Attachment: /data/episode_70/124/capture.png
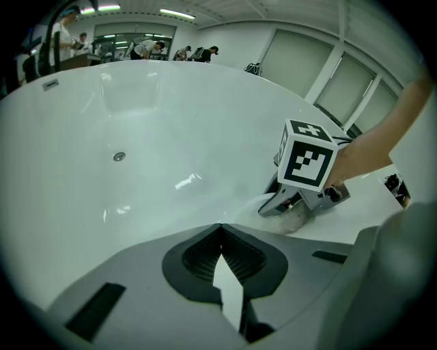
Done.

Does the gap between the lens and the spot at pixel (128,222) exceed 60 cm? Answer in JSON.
{"estimate": false}
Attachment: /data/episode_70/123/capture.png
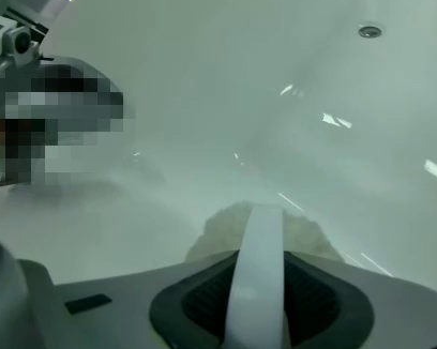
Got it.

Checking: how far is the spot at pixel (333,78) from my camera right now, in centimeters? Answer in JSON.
{"estimate_cm": 27.1}
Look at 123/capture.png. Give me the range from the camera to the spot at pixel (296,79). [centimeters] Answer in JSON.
{"estimate_cm": 32.4}
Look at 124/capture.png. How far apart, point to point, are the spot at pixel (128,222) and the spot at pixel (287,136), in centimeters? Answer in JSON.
{"estimate_cm": 48.7}
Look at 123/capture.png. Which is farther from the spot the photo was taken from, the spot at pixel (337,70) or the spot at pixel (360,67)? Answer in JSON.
{"estimate": "spot at pixel (337,70)"}
